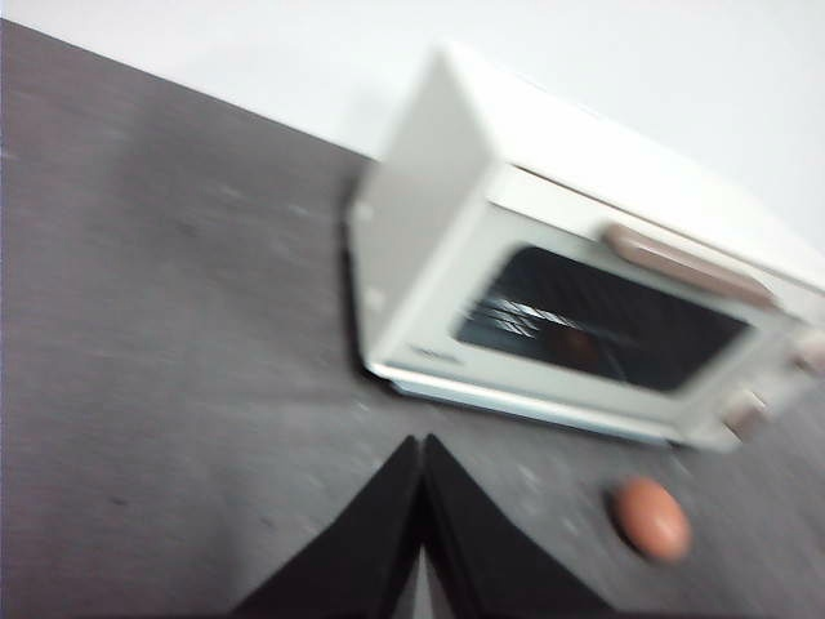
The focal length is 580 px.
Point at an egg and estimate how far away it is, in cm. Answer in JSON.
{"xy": [651, 519], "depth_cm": 42.6}
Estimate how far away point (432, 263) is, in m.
0.351
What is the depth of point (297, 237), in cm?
53.7
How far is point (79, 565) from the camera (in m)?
0.260
